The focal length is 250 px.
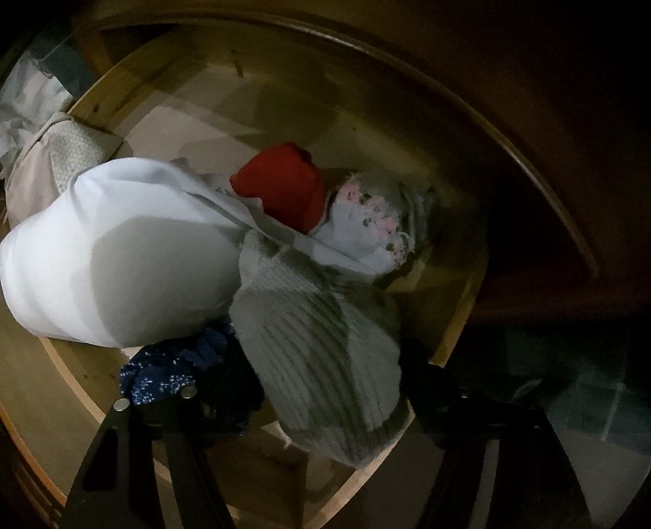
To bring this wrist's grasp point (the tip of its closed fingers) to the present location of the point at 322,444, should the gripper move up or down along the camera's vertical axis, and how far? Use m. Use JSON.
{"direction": "down", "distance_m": 0.022}

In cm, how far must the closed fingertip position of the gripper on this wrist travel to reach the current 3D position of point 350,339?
4.6

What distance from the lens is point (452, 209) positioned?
0.20 m

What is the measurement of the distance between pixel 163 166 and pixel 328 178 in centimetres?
14.2

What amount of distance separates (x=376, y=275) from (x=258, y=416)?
0.432 feet

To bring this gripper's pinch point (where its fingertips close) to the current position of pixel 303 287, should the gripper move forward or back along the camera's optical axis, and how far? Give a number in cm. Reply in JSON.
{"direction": "back", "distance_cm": 3.7}

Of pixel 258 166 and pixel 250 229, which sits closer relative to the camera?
pixel 250 229

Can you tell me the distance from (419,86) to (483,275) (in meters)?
0.12

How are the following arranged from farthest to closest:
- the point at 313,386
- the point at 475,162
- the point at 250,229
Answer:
1. the point at 475,162
2. the point at 250,229
3. the point at 313,386

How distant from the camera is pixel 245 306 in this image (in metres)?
0.09

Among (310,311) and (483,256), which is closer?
(310,311)

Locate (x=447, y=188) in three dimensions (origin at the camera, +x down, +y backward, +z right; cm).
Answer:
(-8.0, -19.9, 11.2)

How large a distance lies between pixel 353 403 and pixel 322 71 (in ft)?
0.75

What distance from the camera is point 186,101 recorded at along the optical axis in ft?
0.60

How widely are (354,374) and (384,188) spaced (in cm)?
10.8

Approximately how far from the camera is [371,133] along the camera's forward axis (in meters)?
0.20

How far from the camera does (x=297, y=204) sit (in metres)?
0.13

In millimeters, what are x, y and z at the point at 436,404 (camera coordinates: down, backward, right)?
(40, -66, 35)

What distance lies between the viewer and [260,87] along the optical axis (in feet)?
0.64

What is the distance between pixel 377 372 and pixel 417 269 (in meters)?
0.13

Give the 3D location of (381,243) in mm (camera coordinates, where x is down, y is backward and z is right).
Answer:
(-19, -146, 34)

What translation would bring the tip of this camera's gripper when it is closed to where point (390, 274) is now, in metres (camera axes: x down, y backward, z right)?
(-0.038, -0.059, 0.050)

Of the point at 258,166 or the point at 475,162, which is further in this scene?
the point at 475,162

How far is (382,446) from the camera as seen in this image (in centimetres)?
7.7

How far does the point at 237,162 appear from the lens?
0.18 meters

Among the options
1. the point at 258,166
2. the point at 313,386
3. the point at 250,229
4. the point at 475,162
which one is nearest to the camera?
the point at 313,386

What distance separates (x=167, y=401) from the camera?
6.3 centimetres
